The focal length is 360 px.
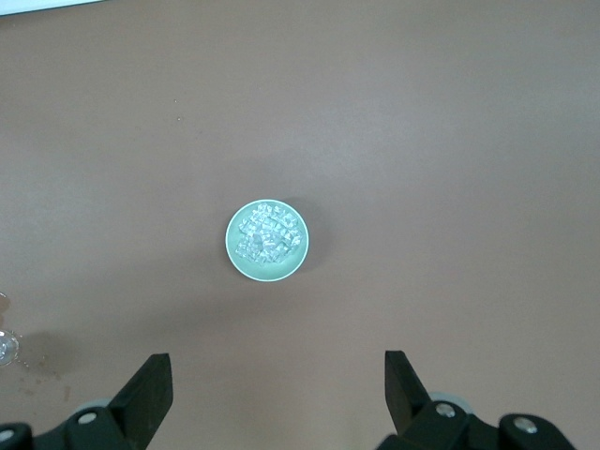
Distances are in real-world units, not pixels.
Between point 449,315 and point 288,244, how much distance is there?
32.7cm

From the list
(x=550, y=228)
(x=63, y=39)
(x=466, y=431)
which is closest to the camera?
(x=466, y=431)

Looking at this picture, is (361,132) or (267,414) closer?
(361,132)

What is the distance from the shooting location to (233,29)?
60.6cm

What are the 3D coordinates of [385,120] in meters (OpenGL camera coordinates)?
(0.145, 0.184, -0.627)

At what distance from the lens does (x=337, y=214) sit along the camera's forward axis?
640 mm

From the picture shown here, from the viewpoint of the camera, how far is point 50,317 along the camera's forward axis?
646mm

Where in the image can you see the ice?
(268, 236)

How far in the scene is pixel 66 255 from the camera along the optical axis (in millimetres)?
636

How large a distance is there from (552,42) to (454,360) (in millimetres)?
589

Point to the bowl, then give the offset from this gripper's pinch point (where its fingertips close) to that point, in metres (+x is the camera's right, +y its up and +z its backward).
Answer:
(236,261), offset (-0.098, 0.002, -0.440)

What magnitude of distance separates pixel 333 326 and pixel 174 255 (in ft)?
1.022

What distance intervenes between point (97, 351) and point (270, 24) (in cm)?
65.1

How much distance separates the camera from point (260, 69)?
2.013 ft

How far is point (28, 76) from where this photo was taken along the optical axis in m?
0.606

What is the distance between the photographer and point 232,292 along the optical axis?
25.58 inches

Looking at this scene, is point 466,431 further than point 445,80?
No

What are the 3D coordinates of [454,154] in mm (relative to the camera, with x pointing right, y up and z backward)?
(267, 127, -636)

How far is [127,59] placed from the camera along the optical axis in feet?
1.992
